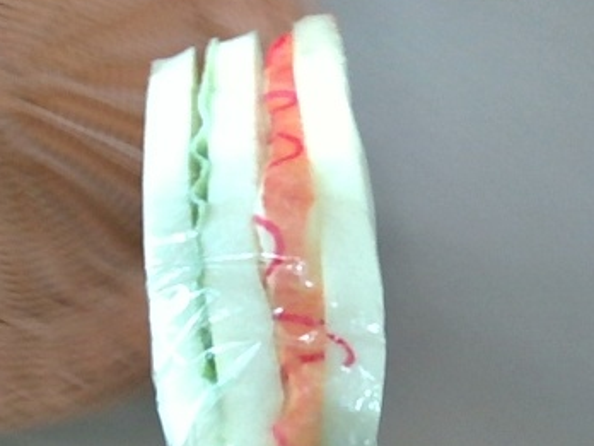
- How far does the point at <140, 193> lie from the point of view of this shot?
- 30.6 centimetres.
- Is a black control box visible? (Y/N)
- N.
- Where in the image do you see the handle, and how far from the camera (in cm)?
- Not in frame.
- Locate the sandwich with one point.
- <267, 325>
